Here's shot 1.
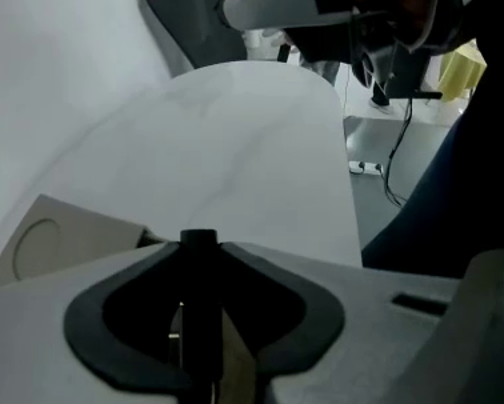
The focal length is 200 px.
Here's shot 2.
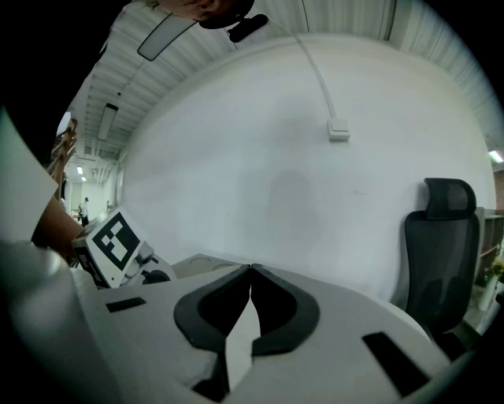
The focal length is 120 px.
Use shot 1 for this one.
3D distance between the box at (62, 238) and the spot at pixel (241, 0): 11 inches
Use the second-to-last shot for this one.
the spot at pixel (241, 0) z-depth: 3 inches
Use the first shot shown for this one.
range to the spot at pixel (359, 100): 67 inches
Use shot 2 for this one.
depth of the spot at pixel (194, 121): 29 inches
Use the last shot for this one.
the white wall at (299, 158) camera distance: 18 inches
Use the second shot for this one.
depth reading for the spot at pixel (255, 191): 21 inches
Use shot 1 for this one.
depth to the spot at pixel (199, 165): 11 inches
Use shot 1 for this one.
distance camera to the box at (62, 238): 6 inches
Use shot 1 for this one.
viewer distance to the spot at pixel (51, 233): 6 inches
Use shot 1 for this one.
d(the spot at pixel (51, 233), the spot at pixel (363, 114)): 80 inches
